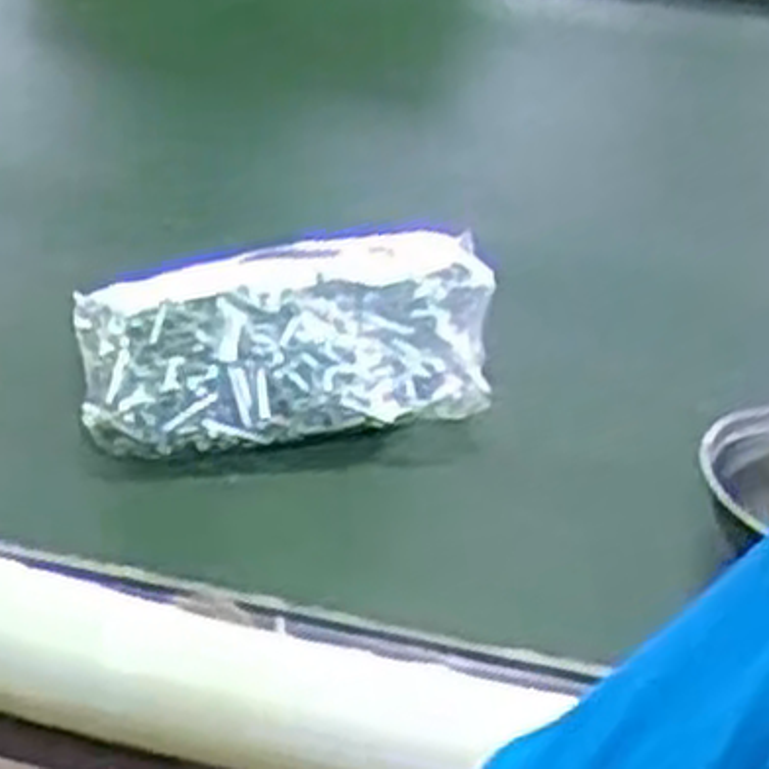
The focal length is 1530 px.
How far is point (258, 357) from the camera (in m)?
0.980
